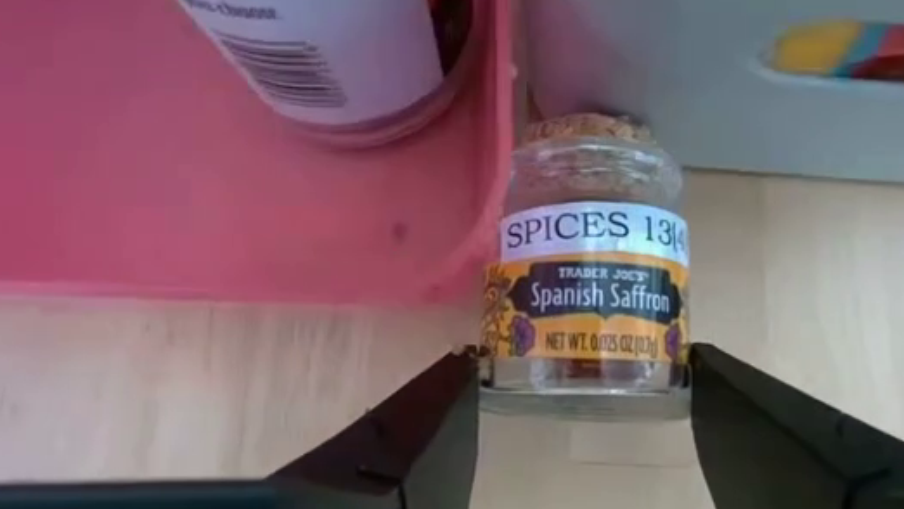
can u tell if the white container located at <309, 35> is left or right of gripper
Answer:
left
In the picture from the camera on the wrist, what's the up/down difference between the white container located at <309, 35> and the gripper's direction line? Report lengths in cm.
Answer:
6.0 up
